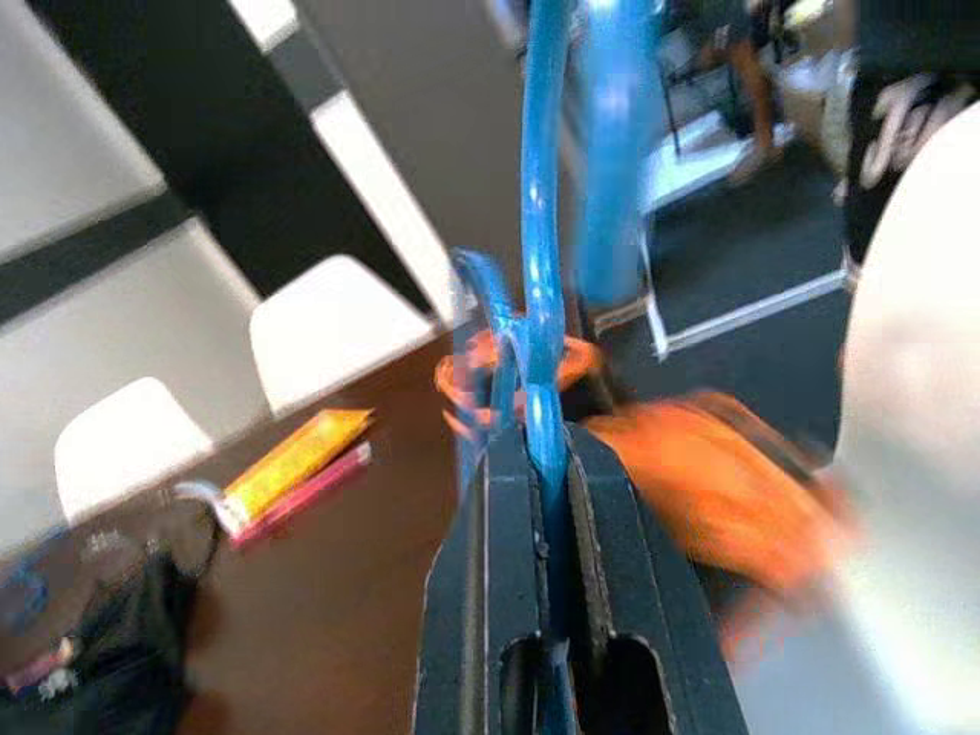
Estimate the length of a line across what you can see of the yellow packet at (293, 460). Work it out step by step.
Real size ≈ 14.2 cm
Endpoints: (230, 511), (357, 410)
Size in pixels = √((357 − 230)² + (511 − 410)²) = 162 px
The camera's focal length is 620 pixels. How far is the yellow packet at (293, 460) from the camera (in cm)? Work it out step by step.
Depth = focal length × real size ÷ size in pixels = 620 × 14.2 ÷ 162 = 54.3 cm
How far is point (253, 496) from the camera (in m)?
0.538
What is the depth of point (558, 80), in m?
0.093
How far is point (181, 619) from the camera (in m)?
0.440
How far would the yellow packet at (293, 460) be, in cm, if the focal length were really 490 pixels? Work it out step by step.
Depth = focal length × real size ÷ size in pixels = 490 × 14.2 ÷ 162 = 43.0 cm
